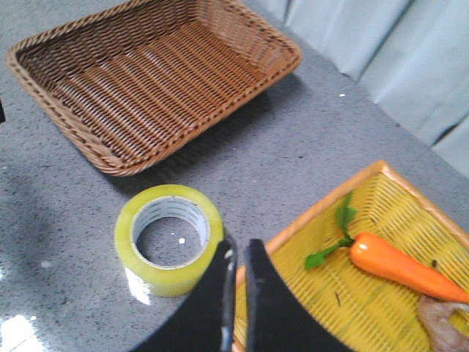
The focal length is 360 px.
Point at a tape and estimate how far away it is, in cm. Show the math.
Position in the image: (166, 201)
Endpoints: (137, 280), (195, 190)
Span in pixels = √((195 − 137)² + (280 − 190)²) = 107 px
Physical span ≈ 11.1 cm
Depth = focal length × physical span / span in pixels = 360 × 11.1 / 107 = 37.3 cm
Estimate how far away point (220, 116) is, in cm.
44.1
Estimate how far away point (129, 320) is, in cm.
36.2
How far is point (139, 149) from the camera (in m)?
0.455
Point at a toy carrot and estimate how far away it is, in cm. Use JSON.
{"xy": [371, 253], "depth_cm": 40.1}
